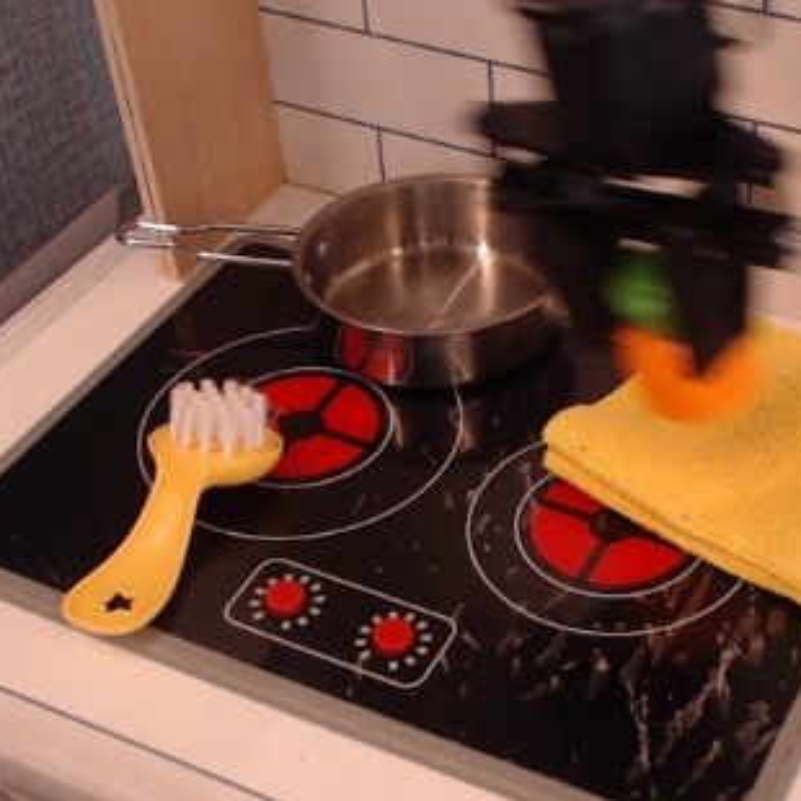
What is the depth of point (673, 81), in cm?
40.3
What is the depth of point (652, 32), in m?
0.392
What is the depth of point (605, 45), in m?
0.383
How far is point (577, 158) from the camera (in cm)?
41.1
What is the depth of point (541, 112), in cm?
43.8
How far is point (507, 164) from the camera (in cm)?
44.9
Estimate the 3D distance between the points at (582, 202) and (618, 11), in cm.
6.4
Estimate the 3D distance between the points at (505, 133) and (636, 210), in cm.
4.5
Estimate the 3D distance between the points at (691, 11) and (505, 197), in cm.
8.1
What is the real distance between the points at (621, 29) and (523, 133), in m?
0.055
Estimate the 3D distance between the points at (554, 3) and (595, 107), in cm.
3.1
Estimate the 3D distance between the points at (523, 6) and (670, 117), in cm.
4.9
